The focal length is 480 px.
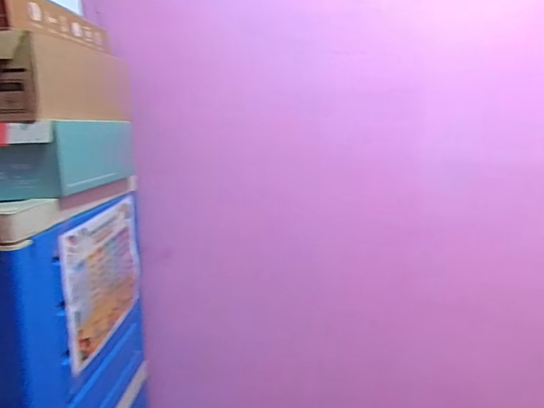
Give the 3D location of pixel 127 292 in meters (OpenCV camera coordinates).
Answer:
(-0.274, 0.169, 0.926)

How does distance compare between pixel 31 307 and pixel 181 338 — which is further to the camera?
pixel 181 338

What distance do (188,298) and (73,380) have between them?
0.425 meters

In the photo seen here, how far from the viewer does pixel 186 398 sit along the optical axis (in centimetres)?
114.9

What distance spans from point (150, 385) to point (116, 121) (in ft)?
1.956

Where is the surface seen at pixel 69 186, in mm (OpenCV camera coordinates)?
(-273, -23, 665)

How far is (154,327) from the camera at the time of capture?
3.519ft

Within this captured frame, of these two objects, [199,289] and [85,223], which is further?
[199,289]

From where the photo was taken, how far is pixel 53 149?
2.070 ft

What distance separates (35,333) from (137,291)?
1.242ft

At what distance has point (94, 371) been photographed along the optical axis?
2.563ft

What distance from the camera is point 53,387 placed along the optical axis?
65.5 cm

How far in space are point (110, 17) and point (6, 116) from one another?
1.438 ft

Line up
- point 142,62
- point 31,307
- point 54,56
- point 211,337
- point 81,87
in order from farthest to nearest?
point 211,337 > point 142,62 > point 81,87 > point 54,56 > point 31,307

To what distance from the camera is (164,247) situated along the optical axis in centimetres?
104.2

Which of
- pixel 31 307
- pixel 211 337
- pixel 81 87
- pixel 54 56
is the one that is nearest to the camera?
pixel 31 307

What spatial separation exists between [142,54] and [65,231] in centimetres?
51.0

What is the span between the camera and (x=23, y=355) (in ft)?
1.959

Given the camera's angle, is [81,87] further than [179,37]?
No

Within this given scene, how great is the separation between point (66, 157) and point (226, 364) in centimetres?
72.9

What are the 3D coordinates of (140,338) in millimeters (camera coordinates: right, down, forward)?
(-280, 290, 1039)

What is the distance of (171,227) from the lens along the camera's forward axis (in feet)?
3.432

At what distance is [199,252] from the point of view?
3.661ft
